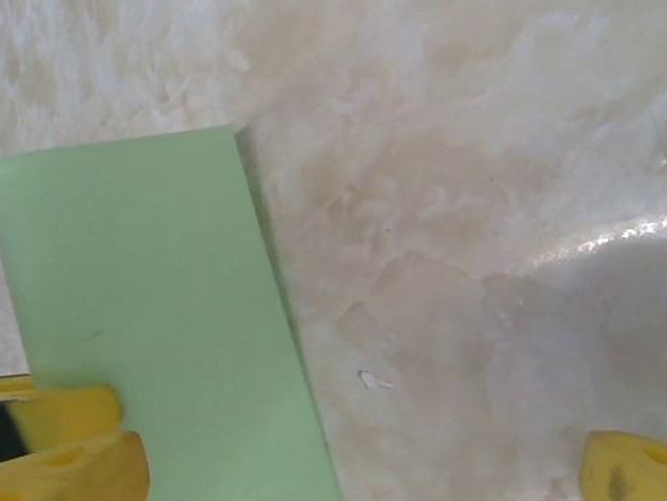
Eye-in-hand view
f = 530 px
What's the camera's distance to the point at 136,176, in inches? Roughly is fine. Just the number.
9
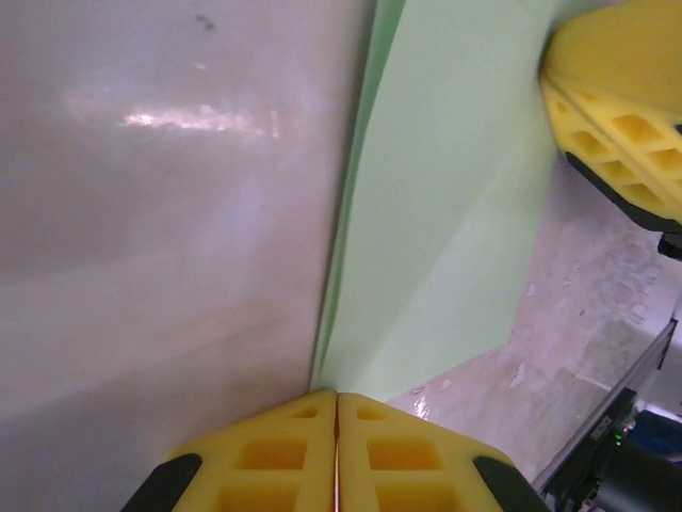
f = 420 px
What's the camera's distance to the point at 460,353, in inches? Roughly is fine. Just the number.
5
